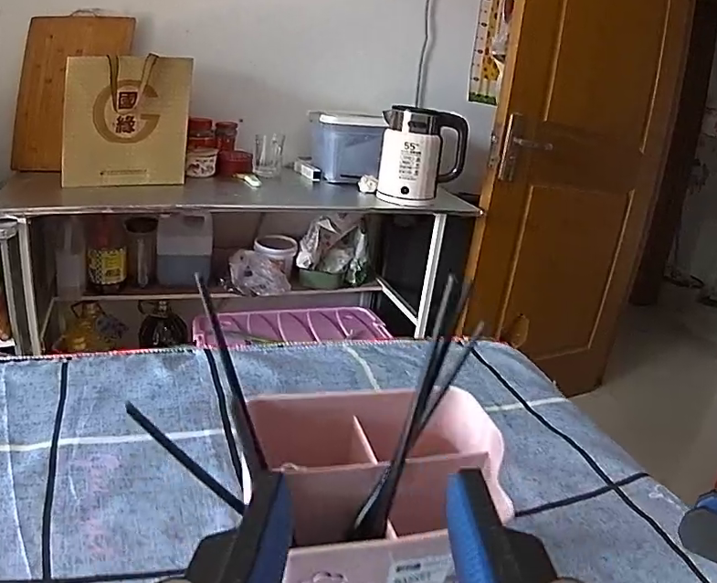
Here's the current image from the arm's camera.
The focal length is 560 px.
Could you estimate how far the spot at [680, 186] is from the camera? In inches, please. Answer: The camera is 117.0 inches from the spot at [680, 186].
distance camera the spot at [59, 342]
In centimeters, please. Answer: Approximately 135.4 centimeters.
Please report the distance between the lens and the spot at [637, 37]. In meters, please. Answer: Around 1.457 meters.
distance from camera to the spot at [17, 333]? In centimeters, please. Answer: The spot at [17, 333] sits about 110.5 centimeters away.
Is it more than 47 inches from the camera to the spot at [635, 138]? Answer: Yes.
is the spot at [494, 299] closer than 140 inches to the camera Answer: Yes.
